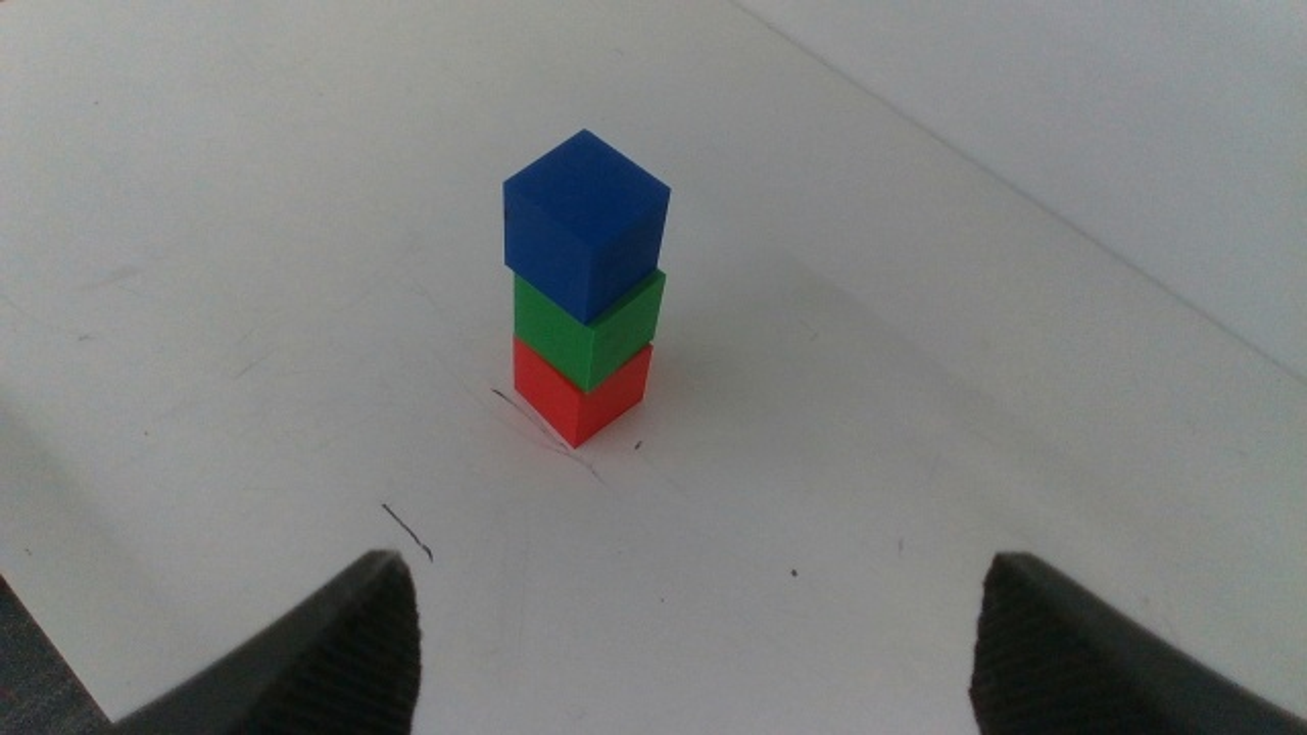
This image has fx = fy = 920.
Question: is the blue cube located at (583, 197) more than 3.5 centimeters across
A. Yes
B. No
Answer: A.

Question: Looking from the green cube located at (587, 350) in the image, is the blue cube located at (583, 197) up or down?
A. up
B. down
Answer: A.

